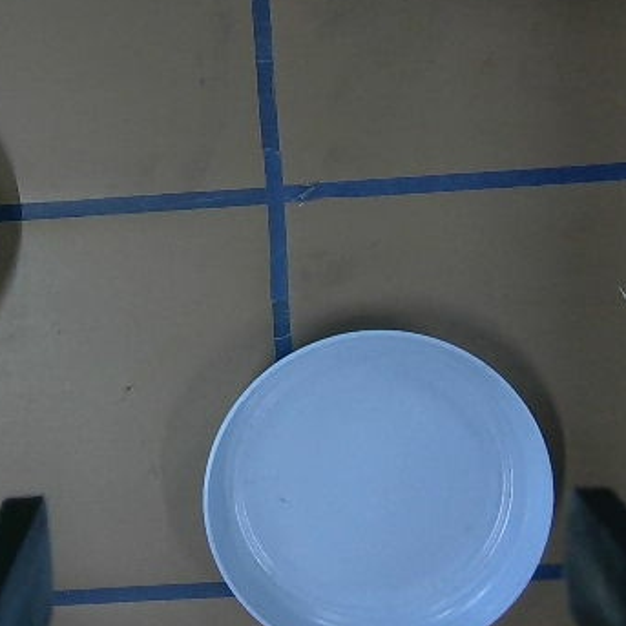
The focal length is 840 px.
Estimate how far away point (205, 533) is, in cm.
51.8
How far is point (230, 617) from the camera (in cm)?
52.3
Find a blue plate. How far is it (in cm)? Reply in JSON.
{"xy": [378, 484], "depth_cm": 50.9}
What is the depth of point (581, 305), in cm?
49.8
